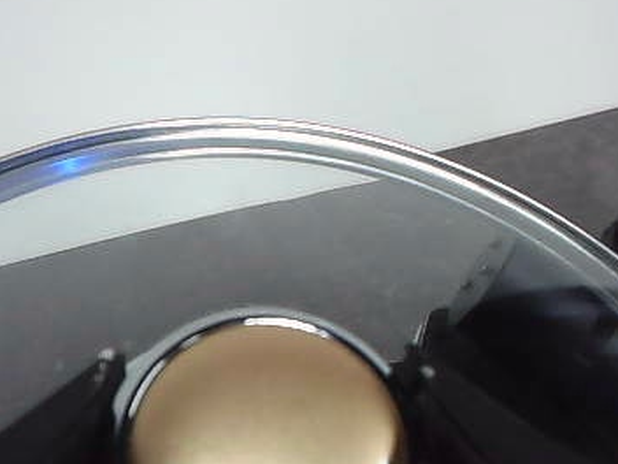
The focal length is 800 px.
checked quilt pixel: No checked quilt visible
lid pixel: 213,152
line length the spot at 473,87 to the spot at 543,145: 12.6 cm
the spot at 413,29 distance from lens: 94.0 cm
